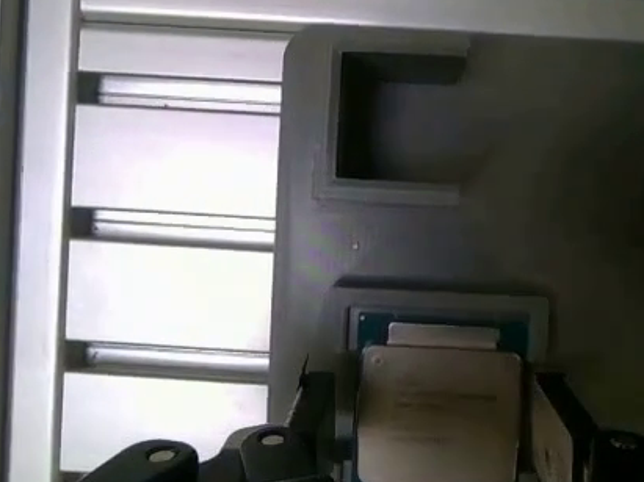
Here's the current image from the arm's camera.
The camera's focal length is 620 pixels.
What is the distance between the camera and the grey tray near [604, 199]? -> 16.6 cm.
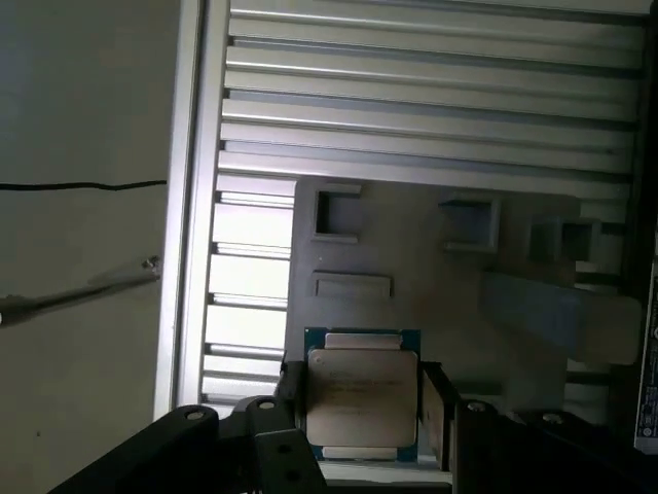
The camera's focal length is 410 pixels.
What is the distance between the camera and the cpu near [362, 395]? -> 15.6 cm.
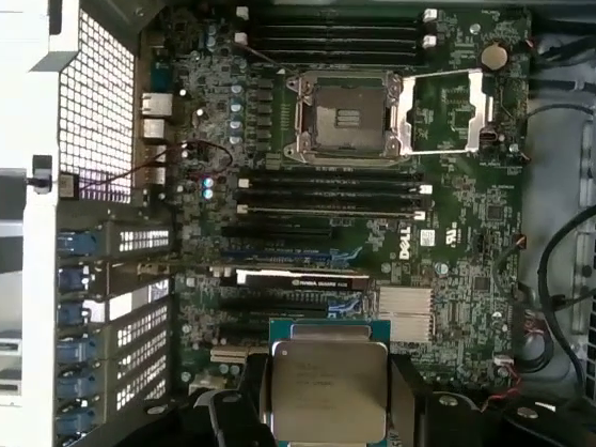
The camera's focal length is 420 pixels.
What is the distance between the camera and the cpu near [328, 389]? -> 15.4 cm.
